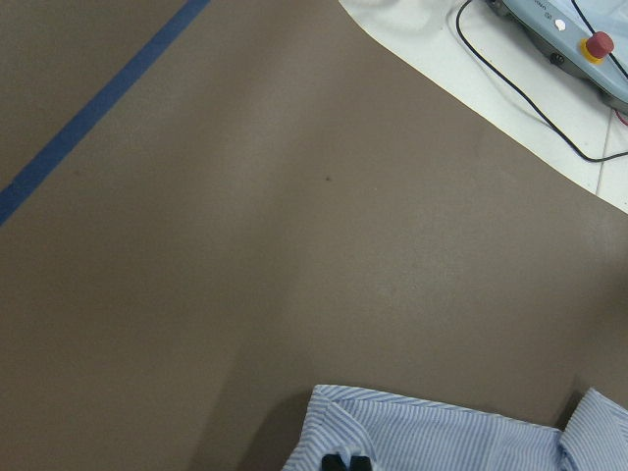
Q1. Is the point at (403, 392) nearer the camera than the point at (324, 33), or is it the reverse?
a. the point at (403, 392)
b. the point at (324, 33)
A1. a

Q2. Is the point at (38, 280) nearer the camera than the point at (212, 74), or is it the reverse?
a. the point at (38, 280)
b. the point at (212, 74)
A2. a

Q3. Is the point at (205, 48) nearer the camera than the point at (263, 394), or is it the reverse?
a. the point at (263, 394)
b. the point at (205, 48)
A3. a

Q4. Please report the distance between the lens and the point at (176, 160).
a. 12.5 cm
b. 23.4 cm
A4. b

